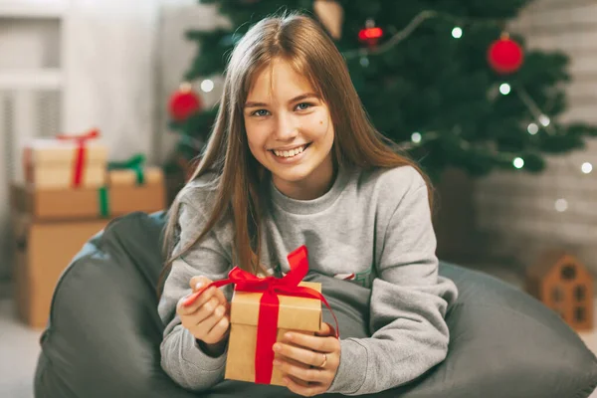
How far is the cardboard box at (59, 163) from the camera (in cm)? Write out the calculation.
Edges: (22, 161), (106, 161)
Physical size ≈ 28.6 cm
Apparent size = 106 - 22 = 84 px
Focal length ≈ 750 px
Distance from the camera = focal length · physical size / apparent size = 750 · 28.6 / 84 = 255.4 cm
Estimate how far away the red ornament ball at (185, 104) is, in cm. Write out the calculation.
Edges: (168, 112), (197, 93)
Physical size ≈ 13.5 cm
Apparent size = √((197 - 168)² + (112 - 93)²) = 35 px
Distance from the camera = focal length · physical size / apparent size = 750 · 13.5 / 35 = 289.3 cm
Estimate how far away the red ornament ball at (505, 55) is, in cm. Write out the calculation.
Edges: (504, 36), (504, 74)
Physical size ≈ 12.9 cm
Apparent size = 74 - 36 = 38 px
Distance from the camera = focal length · physical size / apparent size = 750 · 12.9 / 38 = 254.6 cm
